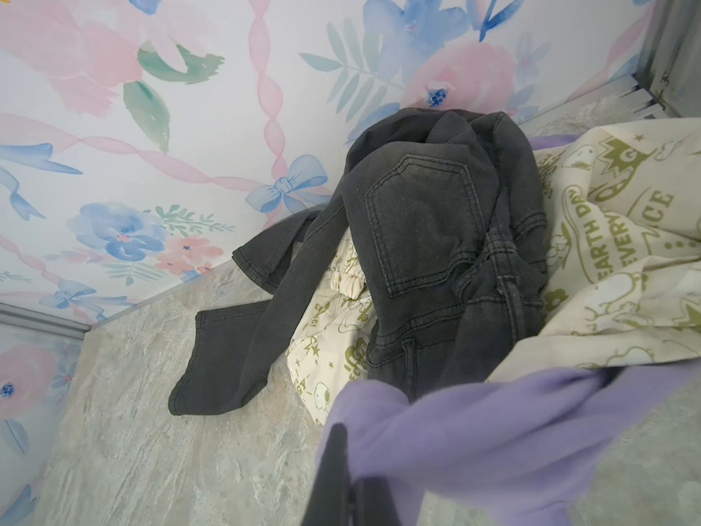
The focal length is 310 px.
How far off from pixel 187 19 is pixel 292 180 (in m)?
0.220

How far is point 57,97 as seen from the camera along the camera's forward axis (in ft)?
1.153

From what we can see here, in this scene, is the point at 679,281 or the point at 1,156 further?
the point at 1,156

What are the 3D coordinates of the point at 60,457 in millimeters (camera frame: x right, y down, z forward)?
(-572, 361, 603)

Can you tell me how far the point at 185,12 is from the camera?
30.4cm

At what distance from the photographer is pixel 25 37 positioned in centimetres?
30.4

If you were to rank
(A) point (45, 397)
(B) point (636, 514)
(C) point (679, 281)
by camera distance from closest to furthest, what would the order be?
(C) point (679, 281) → (B) point (636, 514) → (A) point (45, 397)

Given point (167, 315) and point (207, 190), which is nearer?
point (207, 190)

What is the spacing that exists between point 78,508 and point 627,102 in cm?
101.0

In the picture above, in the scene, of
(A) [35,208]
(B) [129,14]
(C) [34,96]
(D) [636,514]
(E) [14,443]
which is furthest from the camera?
(E) [14,443]

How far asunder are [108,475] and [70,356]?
1.242 ft

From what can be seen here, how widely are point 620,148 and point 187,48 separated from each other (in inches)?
16.14

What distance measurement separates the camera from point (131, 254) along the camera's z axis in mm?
583

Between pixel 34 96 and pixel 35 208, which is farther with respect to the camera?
pixel 35 208

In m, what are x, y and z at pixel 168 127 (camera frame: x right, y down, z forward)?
(-0.233, -0.162, 0.396)

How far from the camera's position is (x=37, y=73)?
1.083 feet

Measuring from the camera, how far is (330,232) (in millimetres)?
390

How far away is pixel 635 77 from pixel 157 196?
0.693 meters

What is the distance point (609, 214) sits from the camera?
21.2 cm

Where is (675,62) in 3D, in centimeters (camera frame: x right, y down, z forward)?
(38.6, -22.3, 36.7)

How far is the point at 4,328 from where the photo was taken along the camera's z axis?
66.7 cm

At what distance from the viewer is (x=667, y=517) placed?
235 mm

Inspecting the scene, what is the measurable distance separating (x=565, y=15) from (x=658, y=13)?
10.5 cm
